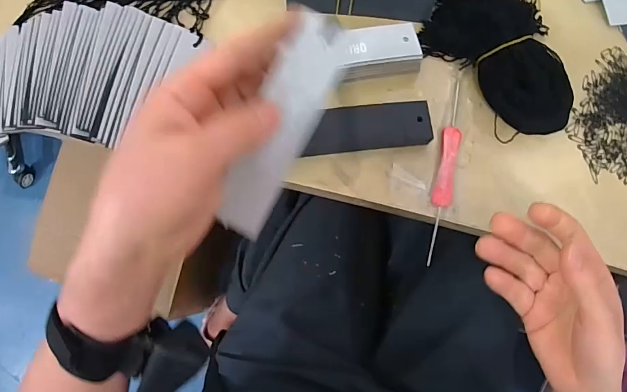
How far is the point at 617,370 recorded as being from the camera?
0.688ft

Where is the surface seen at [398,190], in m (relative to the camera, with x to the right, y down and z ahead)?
(0.065, -0.004, 0.316)

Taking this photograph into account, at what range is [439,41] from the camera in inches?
13.48

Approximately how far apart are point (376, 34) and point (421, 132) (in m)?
0.08

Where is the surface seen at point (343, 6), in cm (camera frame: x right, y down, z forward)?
(2.7, -16.3, 33.6)

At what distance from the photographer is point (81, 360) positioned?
194 millimetres

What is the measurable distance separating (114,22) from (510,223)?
36.5 centimetres

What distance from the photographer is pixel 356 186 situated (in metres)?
0.32

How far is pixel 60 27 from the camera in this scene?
0.33 m

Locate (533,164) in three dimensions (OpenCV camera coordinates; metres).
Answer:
(0.184, -0.028, 0.317)

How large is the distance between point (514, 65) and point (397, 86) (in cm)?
10.0

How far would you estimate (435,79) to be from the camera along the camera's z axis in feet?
1.10

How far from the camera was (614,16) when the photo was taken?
337 millimetres

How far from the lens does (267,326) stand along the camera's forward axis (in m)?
0.43

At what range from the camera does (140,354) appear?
0.721 feet

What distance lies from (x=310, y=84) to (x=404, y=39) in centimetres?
13.5
